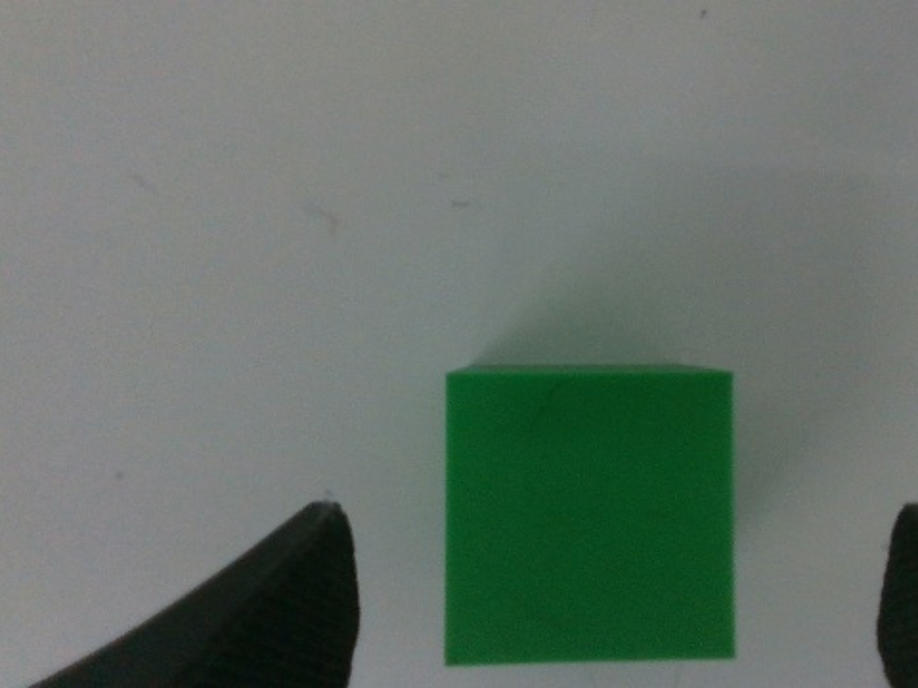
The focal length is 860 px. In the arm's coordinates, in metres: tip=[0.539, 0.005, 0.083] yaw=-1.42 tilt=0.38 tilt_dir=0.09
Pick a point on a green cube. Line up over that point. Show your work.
Green cube: at (591, 515)
Going straight down, the gripper lands at: (608, 533)
Error right in the image ≈ -0.003 m
Error up in the image ≈ 0.002 m
Image right, in the arm's axes = (cos(yaw), sin(yaw)) = (cos(-1.42), sin(-1.42)) = (0.150, -0.989)
Image up, in the arm's axes = (-sin(yaw), cos(yaw)) = (0.989, 0.150)
Move = error right × image right + error up × image up = -0.003 × (0.150, -0.989) + 0.002 × (0.989, 0.150) = (0.002, 0.003) m
Goal = tip + move = (0.539, 0.005) + (0.002, 0.003) = (0.541, 0.008) m
Distance to move = √(0.002² + 0.003²) = 0.004 m
Lined up already (within 0.02 m)? 0.004 < 0.02, so yes
